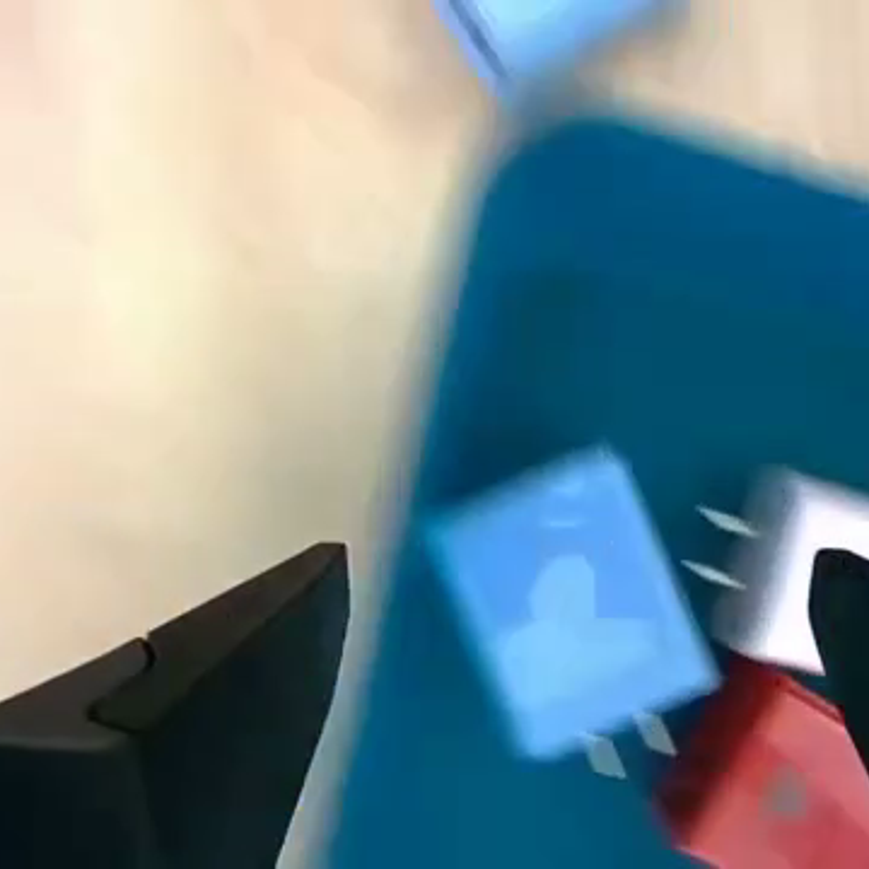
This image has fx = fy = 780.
In image coordinates, is the light blue block at <585, 640> located right or left of the red charger block at <768, 800>?
[A] right
[B] left
[B] left
Tell me whether the light blue block at <585, 640> needs to go down or up in the image to reach the red charger block at <768, 800>.
[A] up
[B] down
[B] down
